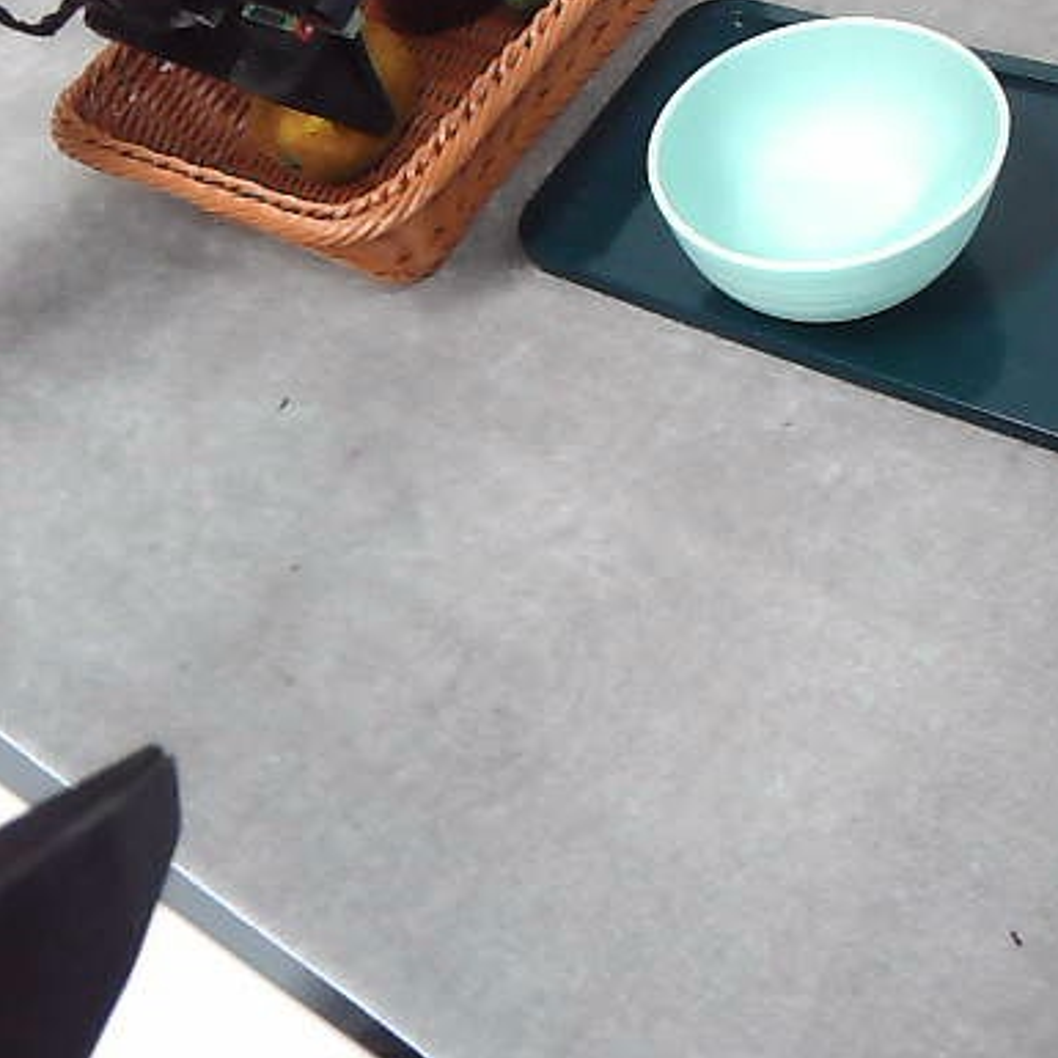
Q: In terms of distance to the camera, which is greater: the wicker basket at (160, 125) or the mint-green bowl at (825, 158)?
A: The wicker basket.
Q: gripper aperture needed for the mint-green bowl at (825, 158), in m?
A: 0.118 meters.
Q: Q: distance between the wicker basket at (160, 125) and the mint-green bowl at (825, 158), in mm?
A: 288 millimeters.
